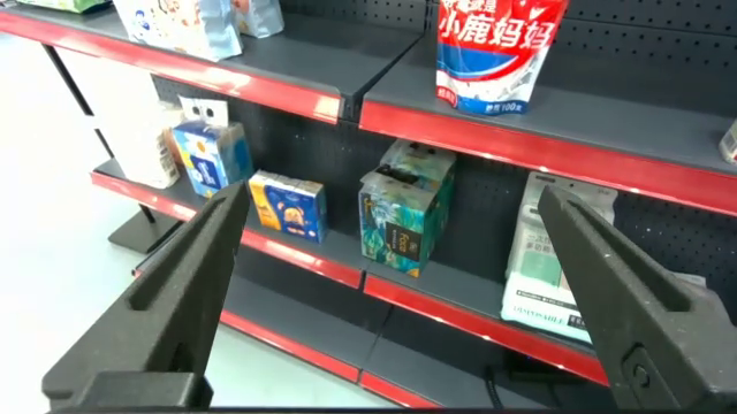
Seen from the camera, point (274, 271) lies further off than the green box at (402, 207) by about 54.8 cm.
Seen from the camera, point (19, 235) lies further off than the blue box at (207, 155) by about 67.6 cm.
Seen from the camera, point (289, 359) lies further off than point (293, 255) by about 27.0 cm.
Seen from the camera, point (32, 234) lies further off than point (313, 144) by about 52.3 cm.
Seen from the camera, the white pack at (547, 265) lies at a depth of 69.7 cm.
